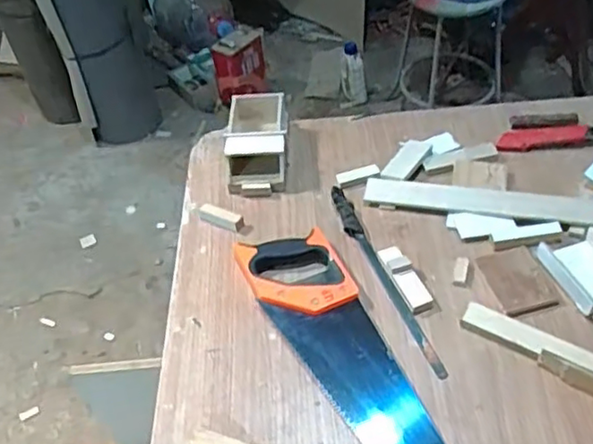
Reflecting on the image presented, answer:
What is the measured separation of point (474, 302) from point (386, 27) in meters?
1.969

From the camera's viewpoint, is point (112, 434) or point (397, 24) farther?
point (397, 24)

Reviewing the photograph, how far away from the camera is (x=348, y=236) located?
0.853 m

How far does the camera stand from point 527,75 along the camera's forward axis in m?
2.568

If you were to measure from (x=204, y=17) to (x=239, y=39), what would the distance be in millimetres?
348

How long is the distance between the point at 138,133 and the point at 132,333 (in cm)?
87.2

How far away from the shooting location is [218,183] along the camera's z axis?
0.943 meters

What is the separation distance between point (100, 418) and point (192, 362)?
91.7 centimetres

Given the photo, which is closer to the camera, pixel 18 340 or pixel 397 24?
pixel 18 340

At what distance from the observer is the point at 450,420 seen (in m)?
0.675

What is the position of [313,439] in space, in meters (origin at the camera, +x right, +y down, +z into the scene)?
(0.017, 0.229, 0.666)

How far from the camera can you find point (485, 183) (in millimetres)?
900

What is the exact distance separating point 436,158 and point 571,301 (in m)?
0.288

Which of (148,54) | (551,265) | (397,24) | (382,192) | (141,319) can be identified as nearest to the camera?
(551,265)

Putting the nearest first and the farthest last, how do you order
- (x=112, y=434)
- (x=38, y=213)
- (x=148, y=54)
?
(x=112, y=434) < (x=38, y=213) < (x=148, y=54)

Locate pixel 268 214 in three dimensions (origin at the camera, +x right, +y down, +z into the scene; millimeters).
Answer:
(-40, -11, 905)

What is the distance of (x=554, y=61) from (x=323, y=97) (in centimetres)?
95.1

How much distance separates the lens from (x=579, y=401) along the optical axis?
0.663 metres

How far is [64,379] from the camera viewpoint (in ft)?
5.399

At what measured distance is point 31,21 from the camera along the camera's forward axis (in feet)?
7.515

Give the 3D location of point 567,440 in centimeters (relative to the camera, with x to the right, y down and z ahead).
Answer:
(27.4, 22.1, 64.0)

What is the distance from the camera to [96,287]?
1.851 meters
